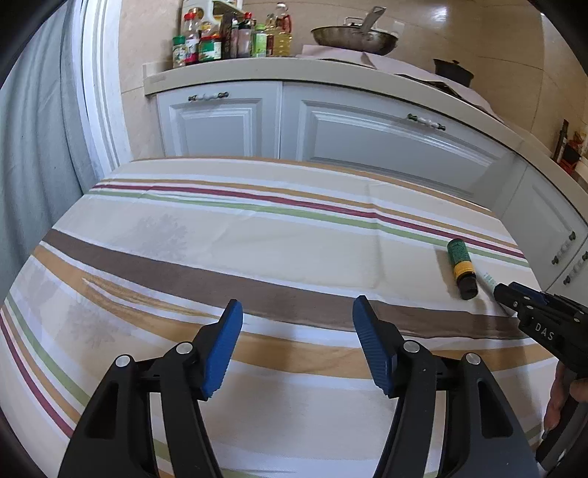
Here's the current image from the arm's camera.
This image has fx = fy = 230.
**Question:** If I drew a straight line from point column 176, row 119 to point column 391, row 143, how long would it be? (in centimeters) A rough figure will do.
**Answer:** 63 centimeters

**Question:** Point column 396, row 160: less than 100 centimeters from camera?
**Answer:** yes

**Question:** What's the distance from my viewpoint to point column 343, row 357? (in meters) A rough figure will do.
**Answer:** 0.14 meters

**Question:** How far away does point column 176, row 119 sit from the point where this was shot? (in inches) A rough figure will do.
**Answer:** 21 inches

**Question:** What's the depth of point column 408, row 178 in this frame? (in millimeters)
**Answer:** 616 millimeters

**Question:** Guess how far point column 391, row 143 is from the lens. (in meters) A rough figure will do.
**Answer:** 0.55 meters

